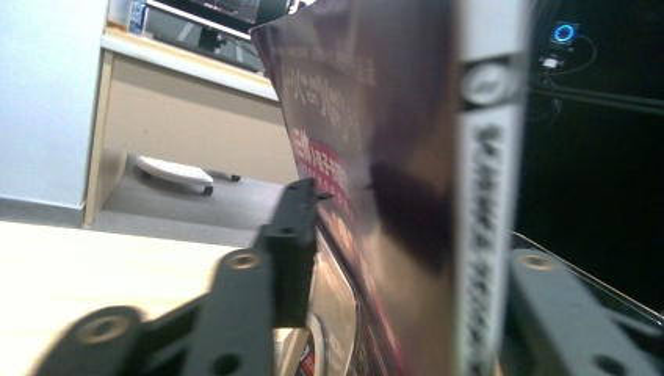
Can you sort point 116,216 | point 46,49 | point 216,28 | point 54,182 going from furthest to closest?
point 216,28 → point 116,216 → point 54,182 → point 46,49

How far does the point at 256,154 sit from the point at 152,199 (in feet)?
2.05

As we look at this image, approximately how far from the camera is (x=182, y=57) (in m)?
1.22

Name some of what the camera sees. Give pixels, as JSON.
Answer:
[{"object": "magazine", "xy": [392, 196]}]

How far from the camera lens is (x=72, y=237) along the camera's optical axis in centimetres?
32.9

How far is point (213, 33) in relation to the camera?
1.63 meters

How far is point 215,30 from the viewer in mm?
1571

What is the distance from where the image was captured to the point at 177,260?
34.8cm

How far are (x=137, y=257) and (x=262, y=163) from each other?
114.8cm

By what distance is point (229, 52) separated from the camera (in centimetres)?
169.7

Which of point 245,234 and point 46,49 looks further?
point 245,234

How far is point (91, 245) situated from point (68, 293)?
0.07 meters

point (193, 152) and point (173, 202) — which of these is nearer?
point (193, 152)

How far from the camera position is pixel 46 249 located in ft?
0.99

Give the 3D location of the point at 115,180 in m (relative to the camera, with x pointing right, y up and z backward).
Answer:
(-1.039, 0.035, -1.615)

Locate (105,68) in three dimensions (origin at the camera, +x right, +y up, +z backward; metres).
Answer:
(-0.765, 0.405, -1.137)

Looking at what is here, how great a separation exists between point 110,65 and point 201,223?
2.456ft

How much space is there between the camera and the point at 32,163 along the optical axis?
1167 mm
